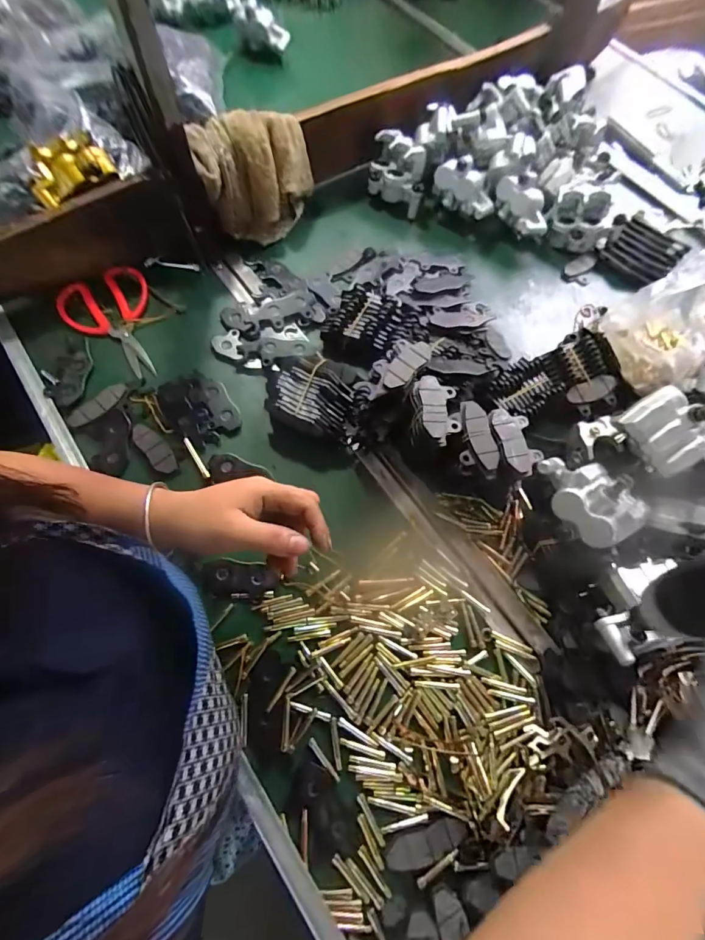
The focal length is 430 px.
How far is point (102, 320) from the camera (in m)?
0.52
